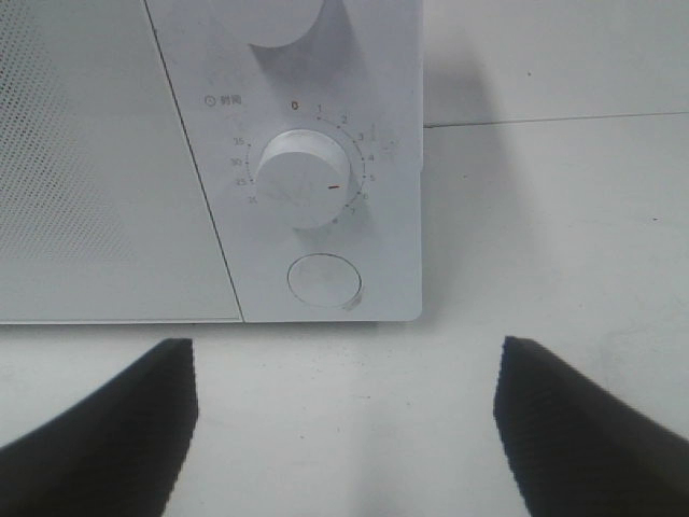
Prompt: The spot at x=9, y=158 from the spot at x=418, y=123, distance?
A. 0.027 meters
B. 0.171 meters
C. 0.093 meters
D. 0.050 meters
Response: B.

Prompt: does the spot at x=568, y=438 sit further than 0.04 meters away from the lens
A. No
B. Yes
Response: B.

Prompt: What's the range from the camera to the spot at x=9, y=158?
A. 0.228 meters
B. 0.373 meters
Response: A.

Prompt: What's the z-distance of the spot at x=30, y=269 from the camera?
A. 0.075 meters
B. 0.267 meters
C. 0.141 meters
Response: B.

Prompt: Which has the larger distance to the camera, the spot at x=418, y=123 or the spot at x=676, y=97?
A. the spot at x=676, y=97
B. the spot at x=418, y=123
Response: A.

